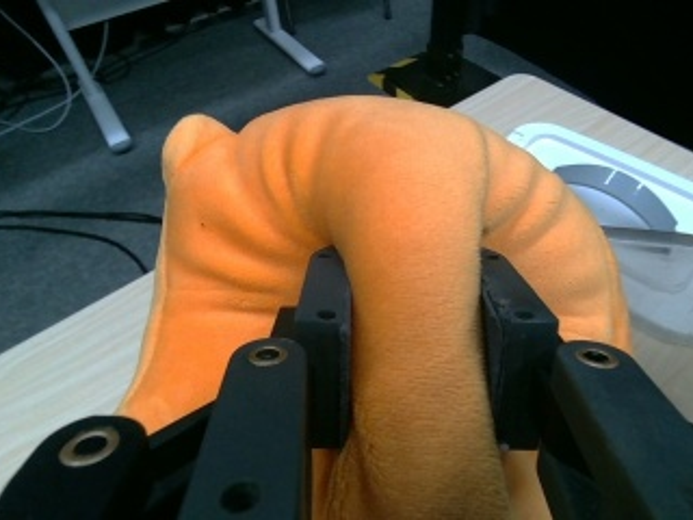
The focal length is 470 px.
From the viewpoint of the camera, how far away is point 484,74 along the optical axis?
1.64 m

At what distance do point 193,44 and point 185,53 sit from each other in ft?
0.23

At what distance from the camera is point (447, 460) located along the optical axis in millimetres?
77

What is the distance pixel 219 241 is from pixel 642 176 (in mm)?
454

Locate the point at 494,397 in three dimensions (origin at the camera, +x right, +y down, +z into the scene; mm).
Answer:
(25, 23, 79)

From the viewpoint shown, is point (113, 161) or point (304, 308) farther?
point (113, 161)

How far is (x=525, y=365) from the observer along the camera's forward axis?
2.99 inches

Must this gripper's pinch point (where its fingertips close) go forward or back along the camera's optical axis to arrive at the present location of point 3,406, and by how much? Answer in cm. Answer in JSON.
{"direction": "forward", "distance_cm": 23.1}

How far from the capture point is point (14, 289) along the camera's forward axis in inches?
48.67

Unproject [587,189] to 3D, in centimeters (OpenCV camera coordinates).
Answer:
(20.4, -5.9, 38.7)

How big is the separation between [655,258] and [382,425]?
0.23 metres

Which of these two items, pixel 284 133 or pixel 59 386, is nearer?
pixel 284 133

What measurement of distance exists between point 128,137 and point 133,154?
0.06m

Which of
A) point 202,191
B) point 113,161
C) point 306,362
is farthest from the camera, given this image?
point 113,161

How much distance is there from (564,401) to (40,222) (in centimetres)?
161.4

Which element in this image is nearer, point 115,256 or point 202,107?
point 115,256

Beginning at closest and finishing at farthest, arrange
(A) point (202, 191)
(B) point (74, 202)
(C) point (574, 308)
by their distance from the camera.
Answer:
1. (C) point (574, 308)
2. (A) point (202, 191)
3. (B) point (74, 202)

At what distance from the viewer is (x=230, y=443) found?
5.5 cm

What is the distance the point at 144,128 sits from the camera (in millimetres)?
1650

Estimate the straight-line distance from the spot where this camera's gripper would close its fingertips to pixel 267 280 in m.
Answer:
0.03

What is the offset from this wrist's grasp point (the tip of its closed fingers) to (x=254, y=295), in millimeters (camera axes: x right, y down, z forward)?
(-37, 2, 8)

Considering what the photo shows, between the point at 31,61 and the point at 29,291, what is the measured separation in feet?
3.44

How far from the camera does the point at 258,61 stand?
188.4 cm

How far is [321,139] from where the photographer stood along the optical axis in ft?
0.36

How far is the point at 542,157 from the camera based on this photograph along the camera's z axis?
1.526 ft

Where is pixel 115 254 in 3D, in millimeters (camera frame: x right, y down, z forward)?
(-622, -15, 1290)

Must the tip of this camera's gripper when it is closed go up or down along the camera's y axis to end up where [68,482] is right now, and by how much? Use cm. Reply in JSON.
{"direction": "down", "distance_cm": 1.8}
